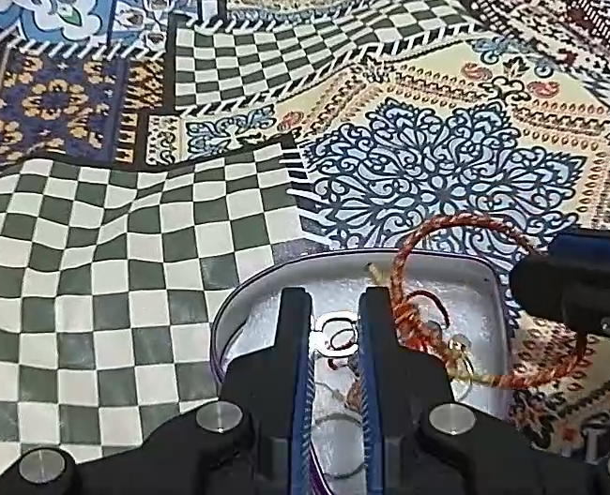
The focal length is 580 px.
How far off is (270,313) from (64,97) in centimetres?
21.3

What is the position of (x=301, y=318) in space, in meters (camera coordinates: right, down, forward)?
(-0.001, 0.014, 0.109)

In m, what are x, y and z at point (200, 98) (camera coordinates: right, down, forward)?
(-0.064, -0.088, 0.337)

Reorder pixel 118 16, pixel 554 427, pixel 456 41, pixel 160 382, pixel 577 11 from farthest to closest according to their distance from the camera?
pixel 577 11
pixel 118 16
pixel 456 41
pixel 160 382
pixel 554 427

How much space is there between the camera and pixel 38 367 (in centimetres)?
19.2

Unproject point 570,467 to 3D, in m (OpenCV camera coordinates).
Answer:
(0.037, 0.033, 0.073)

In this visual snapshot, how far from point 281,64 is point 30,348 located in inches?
9.39

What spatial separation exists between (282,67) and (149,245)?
0.170 meters

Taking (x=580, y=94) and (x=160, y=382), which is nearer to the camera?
(x=160, y=382)

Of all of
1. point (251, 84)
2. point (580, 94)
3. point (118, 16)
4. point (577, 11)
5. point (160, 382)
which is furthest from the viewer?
point (577, 11)

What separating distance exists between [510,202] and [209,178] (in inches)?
5.31

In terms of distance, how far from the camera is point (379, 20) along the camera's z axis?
1.142 ft

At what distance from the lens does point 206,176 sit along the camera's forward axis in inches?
10.28

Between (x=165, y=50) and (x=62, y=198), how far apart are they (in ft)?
0.545

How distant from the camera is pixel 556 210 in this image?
0.237 m

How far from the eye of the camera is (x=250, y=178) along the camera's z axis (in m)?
0.256

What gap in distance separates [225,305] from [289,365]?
3.61 inches

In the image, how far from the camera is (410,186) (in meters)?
0.244

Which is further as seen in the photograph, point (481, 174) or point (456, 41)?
point (456, 41)

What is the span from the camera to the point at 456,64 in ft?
0.996

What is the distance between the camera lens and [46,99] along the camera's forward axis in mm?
314

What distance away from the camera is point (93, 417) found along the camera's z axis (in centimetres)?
18.9

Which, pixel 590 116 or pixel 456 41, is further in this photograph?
pixel 456 41
